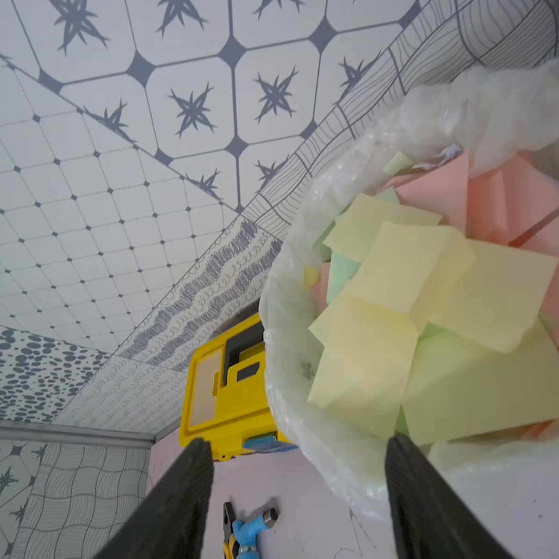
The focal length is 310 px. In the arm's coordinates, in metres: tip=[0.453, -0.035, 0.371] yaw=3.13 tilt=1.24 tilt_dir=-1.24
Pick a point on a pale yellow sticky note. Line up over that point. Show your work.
Pale yellow sticky note: at (474, 391)
Going straight down, the gripper lands at: (555, 502)
Gap right in the picture ≈ 0.029 m (as if seen from straight overhead; perspective puts the point's pixel left of the landing spot)
Gap up in the picture ≈ 0.033 m
Picture right, in the arm's axes = (cos(yaw), sin(yaw)) = (cos(3.13), sin(3.13)) = (-1.000, 0.012)
Picture up, in the arm's axes = (-sin(yaw), cos(yaw)) = (-0.012, -1.000)
Move = gap right × picture right + gap up × picture up = 0.029 × (-1.000, 0.012) + 0.033 × (-0.012, -1.000) = (-0.029, -0.033) m
New position = tip + move = (0.453, -0.035) + (-0.029, -0.033) = (0.424, -0.068) m
Distance to move = √((-0.029)² + (-0.033)²) = 0.044 m
Lined up already (within 0.02 m)? 0.044 ≥ 0.02, so no
